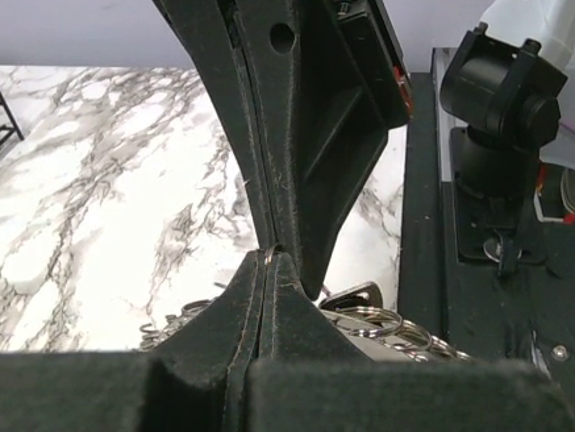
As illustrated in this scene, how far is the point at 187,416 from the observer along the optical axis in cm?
4.7

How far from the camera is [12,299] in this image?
441 mm

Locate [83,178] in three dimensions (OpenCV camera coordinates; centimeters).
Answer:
(-22.3, -4.1, 56.4)

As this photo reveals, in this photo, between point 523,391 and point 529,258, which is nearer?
point 523,391

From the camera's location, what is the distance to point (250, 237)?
18.69 inches

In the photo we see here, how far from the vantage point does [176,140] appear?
1.992ft

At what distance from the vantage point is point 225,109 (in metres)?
0.167

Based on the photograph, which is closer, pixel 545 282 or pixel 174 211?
pixel 545 282

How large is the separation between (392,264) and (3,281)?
0.342 m

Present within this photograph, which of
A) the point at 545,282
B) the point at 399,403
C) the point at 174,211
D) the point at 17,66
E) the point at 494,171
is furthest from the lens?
the point at 17,66

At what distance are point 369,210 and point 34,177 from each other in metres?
0.371

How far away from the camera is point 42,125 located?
65.9 cm

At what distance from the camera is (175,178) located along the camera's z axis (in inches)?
21.68

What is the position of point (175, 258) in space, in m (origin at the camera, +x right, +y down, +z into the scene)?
(-0.100, 0.038, 0.462)

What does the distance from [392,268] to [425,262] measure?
0.029m

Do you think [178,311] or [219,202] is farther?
[219,202]

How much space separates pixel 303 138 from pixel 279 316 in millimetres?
83

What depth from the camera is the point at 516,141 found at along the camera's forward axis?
406 millimetres

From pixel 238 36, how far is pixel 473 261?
0.330 meters

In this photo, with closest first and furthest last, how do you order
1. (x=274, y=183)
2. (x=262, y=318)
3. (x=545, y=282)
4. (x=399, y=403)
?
(x=399, y=403), (x=262, y=318), (x=274, y=183), (x=545, y=282)

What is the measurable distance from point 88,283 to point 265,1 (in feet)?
1.181

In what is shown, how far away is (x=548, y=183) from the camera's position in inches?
19.68

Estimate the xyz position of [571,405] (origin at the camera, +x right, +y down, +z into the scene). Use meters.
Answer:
(0.183, 0.121, 0.330)
